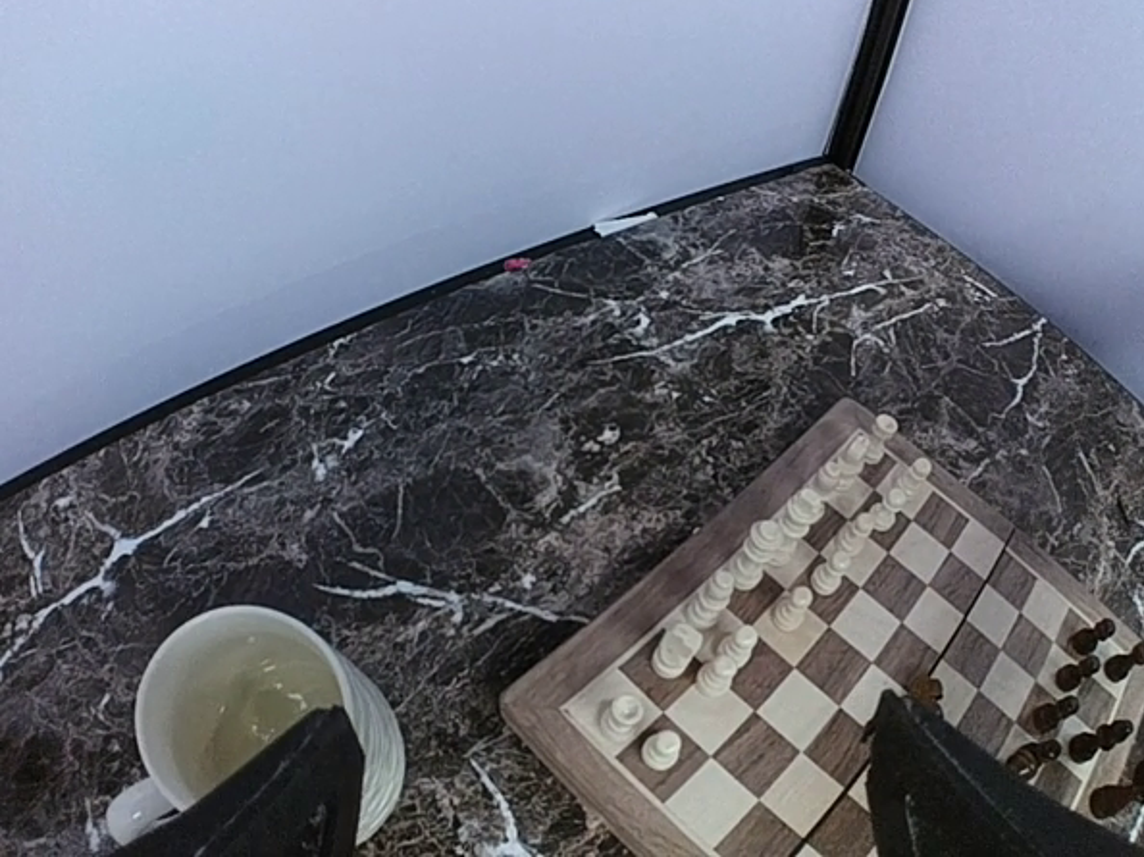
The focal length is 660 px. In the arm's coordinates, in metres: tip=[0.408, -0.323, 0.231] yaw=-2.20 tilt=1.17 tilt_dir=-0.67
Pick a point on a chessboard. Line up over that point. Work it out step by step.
Chessboard: at (948, 596)
Going straight down, the gripper lands at: (563, 845)
Gap right in the image ≈ 0.208 m
Gap up in the image ≈ 0.115 m
Image right, in the arm's axes = (cos(yaw), sin(yaw)) = (cos(-2.20), sin(-2.20)) = (-0.589, -0.808)
Image up, in the arm's axes = (-sin(yaw), cos(yaw)) = (0.808, -0.589)
Move = gap right × image right + gap up × image up = 0.208 × (-0.589, -0.808) + 0.115 × (0.808, -0.589) = (-0.030, -0.236) m
Goal = tip + move = (0.408, -0.323) + (-0.030, -0.236) = (0.378, -0.559) m
Length of the move = √((-0.030)² + (-0.236)²) = 0.238 m
Lined up before the move (within 0.02 m)? 0.238 ≥ 0.02, so no
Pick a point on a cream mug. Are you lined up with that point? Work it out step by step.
Cream mug: at (228, 682)
Going straight down, the gripper lands at: (563, 845)
Gap right in the image ≈ -0.154 m
Gap up in the image ≈ 0.050 m
Image right, in the arm's axes = (cos(yaw), sin(yaw)) = (cos(-2.20), sin(-2.20)) = (-0.589, -0.808)
Image up, in the arm's axes = (-sin(yaw), cos(yaw)) = (0.808, -0.589)
Move = gap right × image right + gap up × image up = -0.154 × (-0.589, -0.808) + 0.050 × (0.808, -0.589) = (0.131, 0.095) m
Goal = tip + move = (0.408, -0.323) + (0.131, 0.095) = (0.539, -0.228) m
Length of the move = √(0.131² + 0.095²) = 0.162 m
Lined up (within 0.02 m)? 0.162 ≥ 0.02, so no
